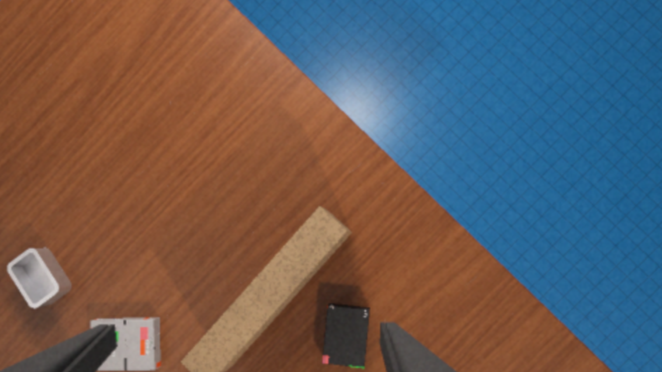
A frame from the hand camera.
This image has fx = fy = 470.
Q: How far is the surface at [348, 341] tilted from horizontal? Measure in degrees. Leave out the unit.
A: 0
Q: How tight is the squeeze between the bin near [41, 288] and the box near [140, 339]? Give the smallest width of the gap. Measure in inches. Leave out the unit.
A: 2
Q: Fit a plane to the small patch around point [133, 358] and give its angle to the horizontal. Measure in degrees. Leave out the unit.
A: 0
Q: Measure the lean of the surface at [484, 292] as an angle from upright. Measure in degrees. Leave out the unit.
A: 90
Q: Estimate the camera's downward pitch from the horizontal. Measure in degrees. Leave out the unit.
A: 81
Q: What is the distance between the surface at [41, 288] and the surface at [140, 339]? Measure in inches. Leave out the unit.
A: 6
